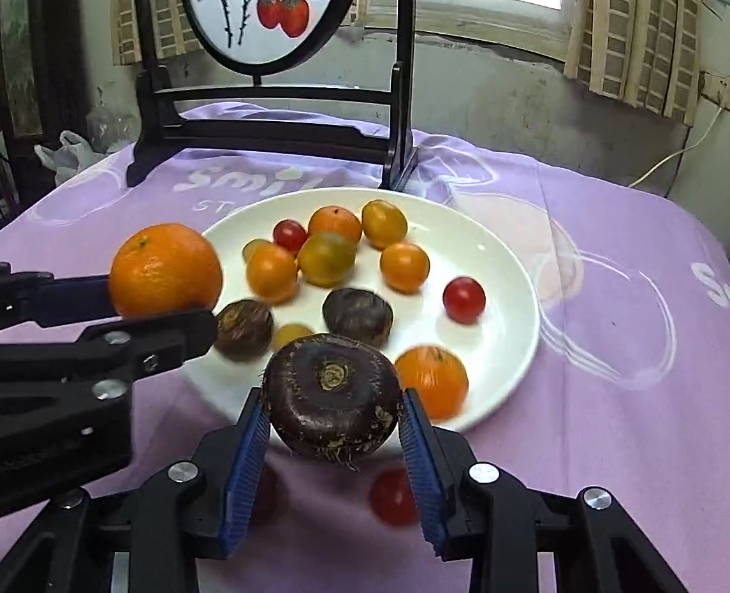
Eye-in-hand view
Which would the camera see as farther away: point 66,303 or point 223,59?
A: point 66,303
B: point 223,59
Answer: B
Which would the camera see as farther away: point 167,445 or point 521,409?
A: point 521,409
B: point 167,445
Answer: A
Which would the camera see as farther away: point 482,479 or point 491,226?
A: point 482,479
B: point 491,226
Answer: B
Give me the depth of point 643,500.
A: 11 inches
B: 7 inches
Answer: B
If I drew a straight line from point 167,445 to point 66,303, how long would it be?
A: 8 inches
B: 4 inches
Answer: B
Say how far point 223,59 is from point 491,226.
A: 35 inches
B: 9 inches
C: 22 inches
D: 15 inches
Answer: D
